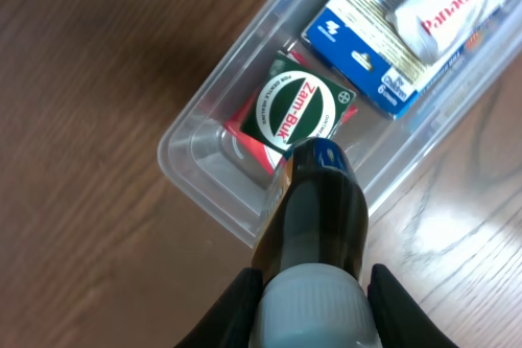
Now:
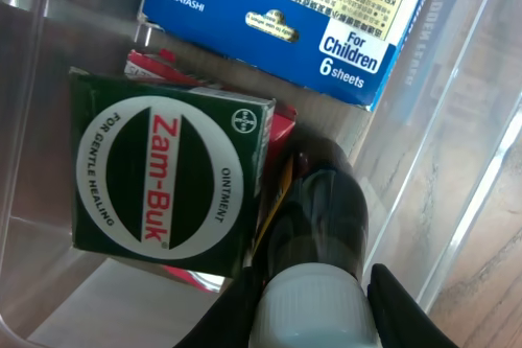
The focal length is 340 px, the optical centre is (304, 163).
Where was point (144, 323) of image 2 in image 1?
[216, 206]
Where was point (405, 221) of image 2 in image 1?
[393, 196]
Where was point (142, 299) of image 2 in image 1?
[222, 190]
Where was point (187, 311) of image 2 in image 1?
[245, 208]
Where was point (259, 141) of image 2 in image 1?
[347, 108]
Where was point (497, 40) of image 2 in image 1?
[474, 108]
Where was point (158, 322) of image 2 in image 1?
[225, 209]
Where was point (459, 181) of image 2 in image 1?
[431, 182]
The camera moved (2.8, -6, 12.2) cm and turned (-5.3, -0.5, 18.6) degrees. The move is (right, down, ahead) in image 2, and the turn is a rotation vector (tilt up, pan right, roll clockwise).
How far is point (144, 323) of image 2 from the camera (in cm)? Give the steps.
Match in image 1: (216, 206)
Lens distortion: small
With the camera's turn undone = (216, 206) rotated by (5.3, 0.5, -18.6) degrees = (233, 200)
Parallax in y = 200 - 323 = -123 px
Pixels from centre = 200 - 163 = 37 px
Depth = (focal length * move down - pixels from centre * move ahead) / parallax = (340 * (-6) - 37 * 12.2) / (-123) = (-2040 - 451.4) / (-123) = -2491.4 / (-123) = 20.3 cm
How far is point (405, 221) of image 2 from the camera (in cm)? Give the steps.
Match in image 1: (393, 196)
Lens distortion: small
With the camera's turn undone = (393, 196) rotated by (5.3, 0.5, -18.6) degrees = (397, 134)
Parallax in y = 134 - 221 = -87 px
Pixels from centre = 134 - 163 = -29 px
Depth = (focal length * move down - pixels from centre * move ahead) / parallax = (340 * (-6) - (-29) * 12.2) / (-87) = (-2040 - (-353.8)) / (-87) = -1686.2 / (-87) = 19.4 cm
